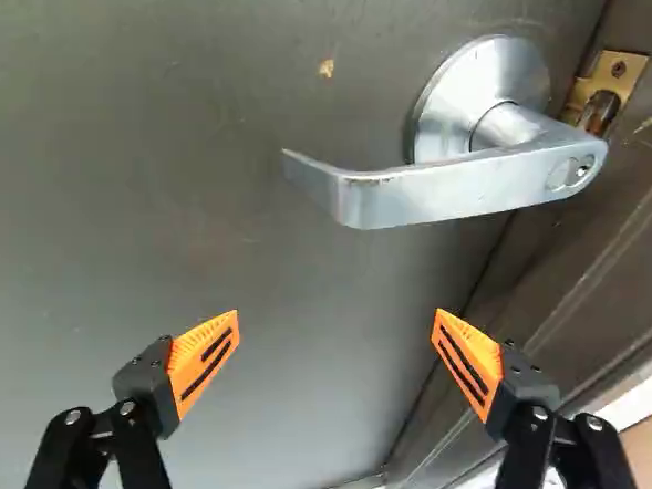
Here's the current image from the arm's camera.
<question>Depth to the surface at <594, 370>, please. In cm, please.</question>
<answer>Estimated at 17.0 centimetres.</answer>
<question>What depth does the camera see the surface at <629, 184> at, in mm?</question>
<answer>It's roughly 134 millimetres from the lens.</answer>
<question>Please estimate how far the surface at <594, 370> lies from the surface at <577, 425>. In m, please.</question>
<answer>Roughly 0.114 metres in a straight line.</answer>
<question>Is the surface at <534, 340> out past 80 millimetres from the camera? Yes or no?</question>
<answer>Yes</answer>
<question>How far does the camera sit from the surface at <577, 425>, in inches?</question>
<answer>The depth is 3.8 inches.</answer>
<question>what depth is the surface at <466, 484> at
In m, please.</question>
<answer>The camera is 0.357 metres from the surface at <466, 484>.</answer>
